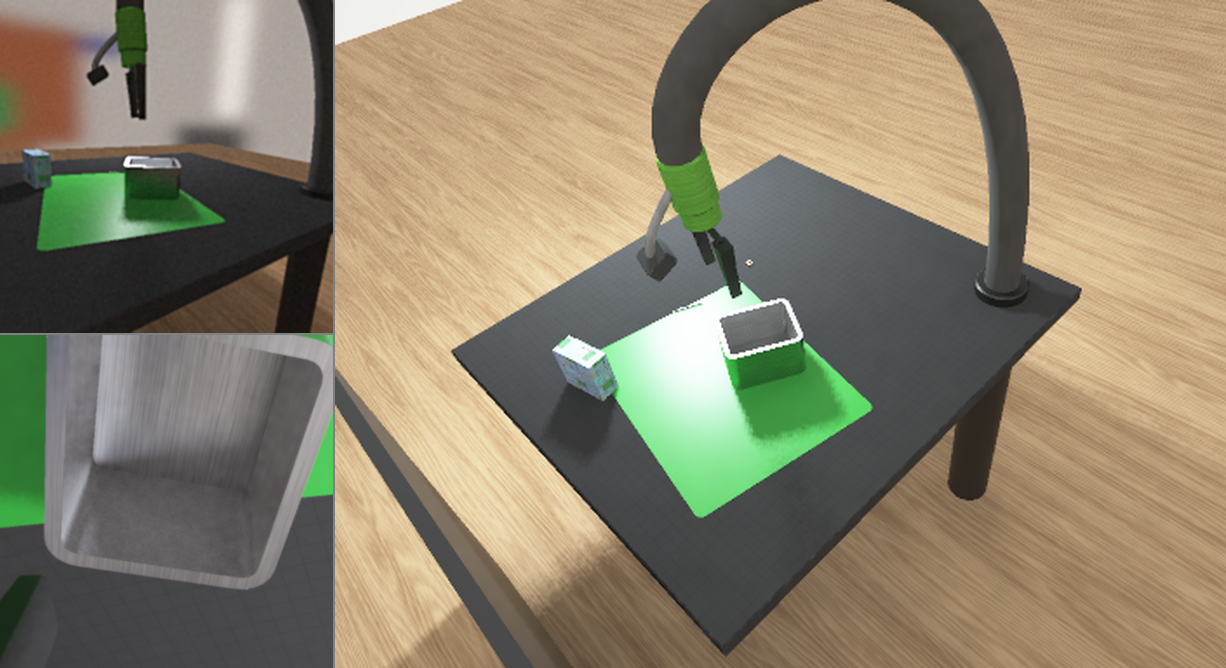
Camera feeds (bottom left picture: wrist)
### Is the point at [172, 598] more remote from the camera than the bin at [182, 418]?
yes

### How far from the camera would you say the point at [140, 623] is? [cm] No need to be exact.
38 centimeters

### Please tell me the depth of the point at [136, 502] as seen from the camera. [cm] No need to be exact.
27 centimeters

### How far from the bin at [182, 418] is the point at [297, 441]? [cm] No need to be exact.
9 centimeters

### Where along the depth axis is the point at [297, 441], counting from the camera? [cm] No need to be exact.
20 centimeters

